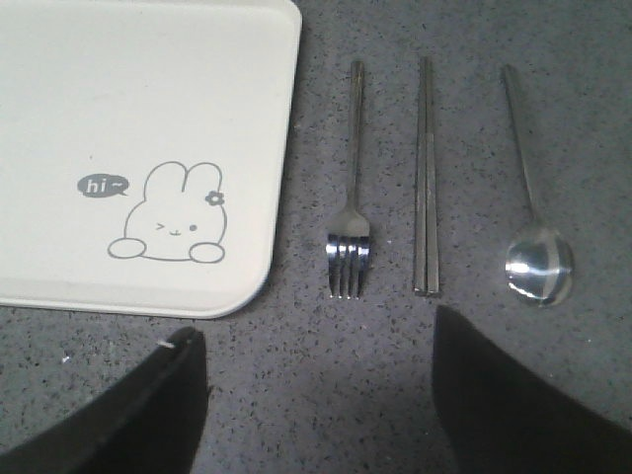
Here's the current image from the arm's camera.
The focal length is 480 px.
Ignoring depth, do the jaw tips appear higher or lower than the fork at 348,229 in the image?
Lower.
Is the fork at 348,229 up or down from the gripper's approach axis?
Down.
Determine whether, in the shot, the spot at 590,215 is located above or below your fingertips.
Above.
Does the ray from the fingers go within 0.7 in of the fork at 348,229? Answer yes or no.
No.
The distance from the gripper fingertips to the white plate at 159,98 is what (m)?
0.278 m.
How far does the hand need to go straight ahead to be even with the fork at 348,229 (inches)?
6.6 in.
